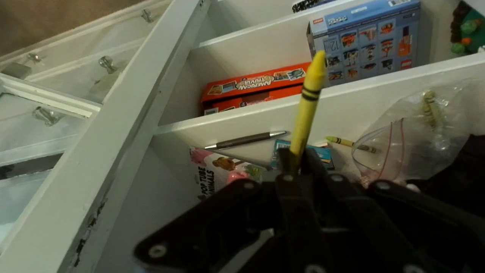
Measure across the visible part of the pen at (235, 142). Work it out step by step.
Actual size ≈ 13.9 cm
Edge pixels: (204, 149), (287, 131)
Apparent size = √((287 − 204)² + (149 − 131)²) = 85 px
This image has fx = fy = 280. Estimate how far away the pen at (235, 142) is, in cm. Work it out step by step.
Depth = focal length × actual size ÷ apparent size = 280 × 13.9 ÷ 85 = 45.8 cm
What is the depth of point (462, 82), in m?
0.344
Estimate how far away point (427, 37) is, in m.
0.592
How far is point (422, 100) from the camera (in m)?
0.358
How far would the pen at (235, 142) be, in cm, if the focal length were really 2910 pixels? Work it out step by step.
Depth = focal length × actual size ÷ apparent size = 2910 × 13.9 ÷ 85 = 475.9 cm
